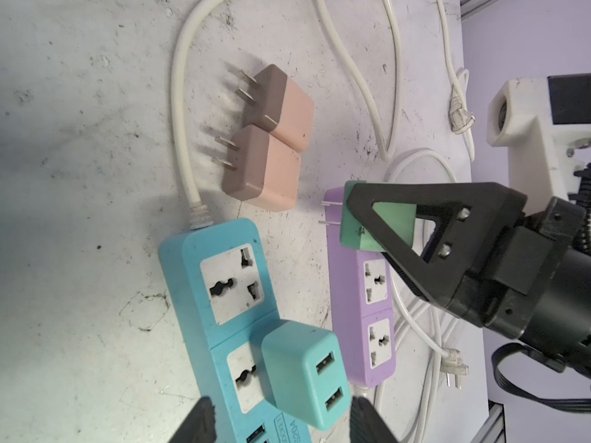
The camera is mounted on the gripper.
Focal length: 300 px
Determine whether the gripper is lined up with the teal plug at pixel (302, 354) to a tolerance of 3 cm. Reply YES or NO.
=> YES
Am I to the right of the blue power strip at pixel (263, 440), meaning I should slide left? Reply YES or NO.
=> YES
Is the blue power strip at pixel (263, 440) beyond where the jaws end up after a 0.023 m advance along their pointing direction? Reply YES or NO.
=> YES
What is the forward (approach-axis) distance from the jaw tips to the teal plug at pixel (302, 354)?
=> 42 mm
